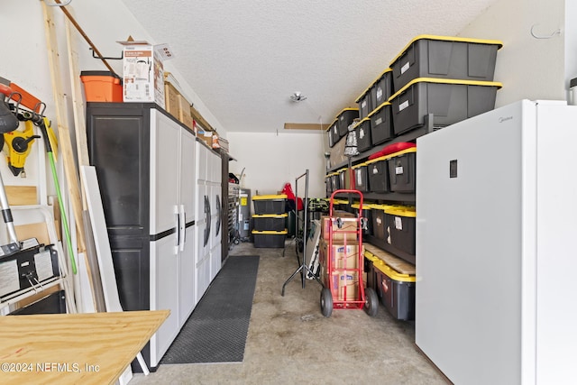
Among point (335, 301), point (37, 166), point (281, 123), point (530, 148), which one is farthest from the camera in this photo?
point (281, 123)

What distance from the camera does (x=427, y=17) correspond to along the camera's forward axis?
2.01 m

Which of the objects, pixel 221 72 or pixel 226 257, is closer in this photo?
pixel 221 72

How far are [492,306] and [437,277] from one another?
1.24ft

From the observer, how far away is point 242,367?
157 centimetres

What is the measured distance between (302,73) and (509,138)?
2470 mm

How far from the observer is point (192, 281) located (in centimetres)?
221

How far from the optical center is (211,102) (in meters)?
3.93

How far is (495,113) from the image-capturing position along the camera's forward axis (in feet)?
3.67

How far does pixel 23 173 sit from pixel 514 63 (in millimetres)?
3181

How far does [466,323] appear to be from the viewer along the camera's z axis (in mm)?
1270

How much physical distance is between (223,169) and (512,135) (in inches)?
129

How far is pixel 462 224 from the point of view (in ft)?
4.27

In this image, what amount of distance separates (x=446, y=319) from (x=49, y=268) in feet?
7.41

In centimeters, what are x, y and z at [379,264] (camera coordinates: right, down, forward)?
(85, 68, 215)

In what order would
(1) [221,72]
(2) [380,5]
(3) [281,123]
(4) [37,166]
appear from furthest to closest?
(3) [281,123]
(1) [221,72]
(2) [380,5]
(4) [37,166]

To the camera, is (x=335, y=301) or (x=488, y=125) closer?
(x=488, y=125)

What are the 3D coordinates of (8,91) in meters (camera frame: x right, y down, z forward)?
(-1.24, -0.45, 1.01)

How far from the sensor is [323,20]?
2039 millimetres

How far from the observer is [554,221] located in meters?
1.01

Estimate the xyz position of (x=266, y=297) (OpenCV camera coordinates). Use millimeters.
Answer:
(-254, 1202, 2625)

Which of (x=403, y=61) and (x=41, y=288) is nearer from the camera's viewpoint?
(x=41, y=288)

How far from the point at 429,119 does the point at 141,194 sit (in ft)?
6.98
